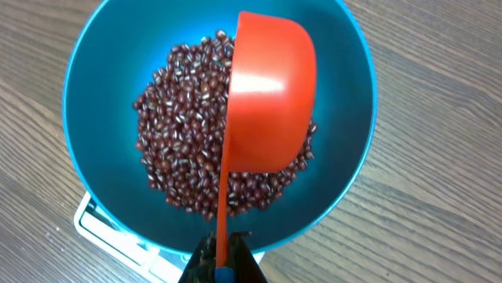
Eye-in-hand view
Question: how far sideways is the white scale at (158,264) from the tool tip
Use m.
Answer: left 0.060 m

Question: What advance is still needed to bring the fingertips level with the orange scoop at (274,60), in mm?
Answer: 15 mm

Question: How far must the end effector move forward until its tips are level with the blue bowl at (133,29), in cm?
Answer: 11.9 cm

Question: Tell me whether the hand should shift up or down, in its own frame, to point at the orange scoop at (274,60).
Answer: up

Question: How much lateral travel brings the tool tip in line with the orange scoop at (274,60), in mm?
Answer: right 14 mm

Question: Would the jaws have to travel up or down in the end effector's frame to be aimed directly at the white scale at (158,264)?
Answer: down

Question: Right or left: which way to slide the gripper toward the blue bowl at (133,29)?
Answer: left

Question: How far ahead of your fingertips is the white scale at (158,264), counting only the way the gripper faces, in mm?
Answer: 94 mm

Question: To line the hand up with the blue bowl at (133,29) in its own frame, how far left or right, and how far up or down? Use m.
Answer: left 0.062 m and up 0.069 m

